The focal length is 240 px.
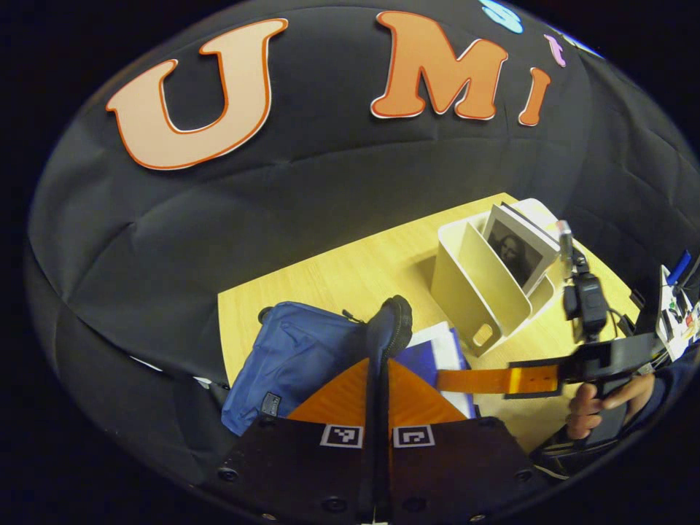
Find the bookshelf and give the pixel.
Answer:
[470,281]

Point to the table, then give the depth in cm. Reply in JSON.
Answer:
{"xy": [357, 274], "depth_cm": 57.0}

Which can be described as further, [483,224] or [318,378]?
[483,224]

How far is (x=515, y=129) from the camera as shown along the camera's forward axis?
463mm

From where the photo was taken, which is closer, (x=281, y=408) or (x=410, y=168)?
(x=281, y=408)

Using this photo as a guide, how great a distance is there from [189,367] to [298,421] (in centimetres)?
72.9

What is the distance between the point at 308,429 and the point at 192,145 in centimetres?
42.5

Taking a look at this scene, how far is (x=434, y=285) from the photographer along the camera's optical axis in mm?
473

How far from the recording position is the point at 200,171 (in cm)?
31.5

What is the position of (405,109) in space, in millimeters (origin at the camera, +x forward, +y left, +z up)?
(338, -95, 325)

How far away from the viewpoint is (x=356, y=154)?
0.411m

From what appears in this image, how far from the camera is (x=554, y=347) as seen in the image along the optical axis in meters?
0.342

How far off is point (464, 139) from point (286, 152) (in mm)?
431

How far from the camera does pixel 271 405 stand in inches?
10.83

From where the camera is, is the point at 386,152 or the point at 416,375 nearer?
the point at 416,375

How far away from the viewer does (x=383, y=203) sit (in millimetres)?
560

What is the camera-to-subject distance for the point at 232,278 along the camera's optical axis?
0.545 metres

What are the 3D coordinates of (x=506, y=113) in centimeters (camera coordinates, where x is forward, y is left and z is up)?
(40.0, -41.0, 47.3)

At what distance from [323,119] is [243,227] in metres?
0.286
